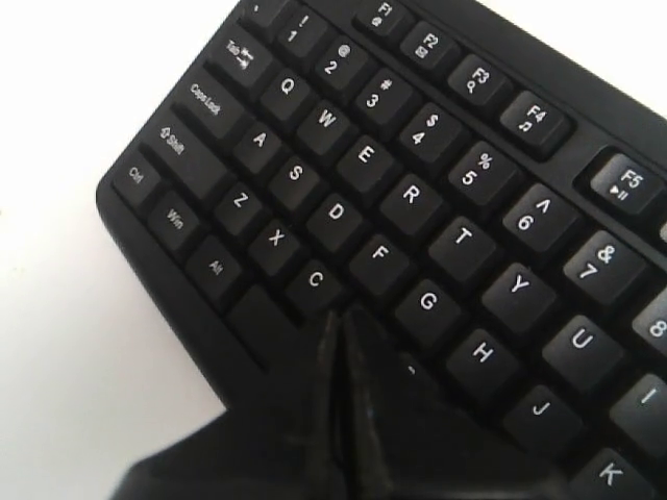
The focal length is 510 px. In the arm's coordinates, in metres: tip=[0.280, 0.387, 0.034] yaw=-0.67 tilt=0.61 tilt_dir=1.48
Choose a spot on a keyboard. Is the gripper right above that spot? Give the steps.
Keyboard: at (401, 158)
Spot straight below the gripper: (371, 362)
Offset right in the picture ≈ 0.008 m
Offset up in the picture ≈ 0.060 m
Picture right, in the arm's axes = (cos(yaw), sin(yaw)) = (cos(-0.67), sin(-0.67)) = (0.784, -0.621)
Picture up, in the arm's axes = (-sin(yaw), cos(yaw)) = (0.621, 0.784)
Move = offset right × picture right + offset up × picture up = 0.008 × (0.784, -0.621) + 0.060 × (0.621, 0.784) = (0.044, 0.042) m
Goal = tip + move = (0.280, 0.387) + (0.044, 0.042) = (0.324, 0.429) m
Distance to move = √(0.044² + 0.042²) = 0.061 m
Lined up (within 0.02 m)? 0.061 ≥ 0.02, so no
